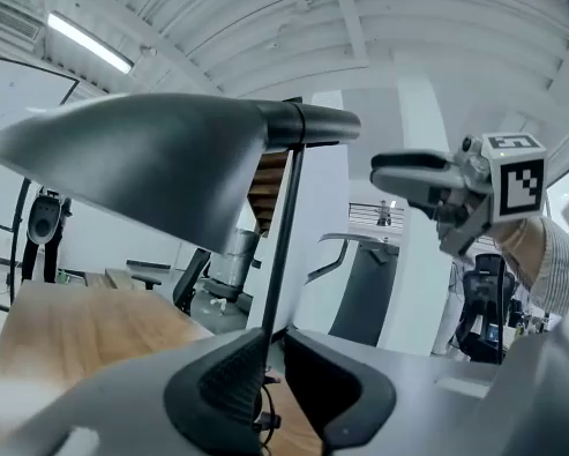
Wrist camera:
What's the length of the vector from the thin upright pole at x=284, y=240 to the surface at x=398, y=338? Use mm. About 834 mm.
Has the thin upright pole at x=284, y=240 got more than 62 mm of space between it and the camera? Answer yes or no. Yes.
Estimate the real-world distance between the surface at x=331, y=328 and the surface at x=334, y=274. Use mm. About 402 mm.
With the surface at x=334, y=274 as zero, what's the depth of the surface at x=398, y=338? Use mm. About -654 mm.
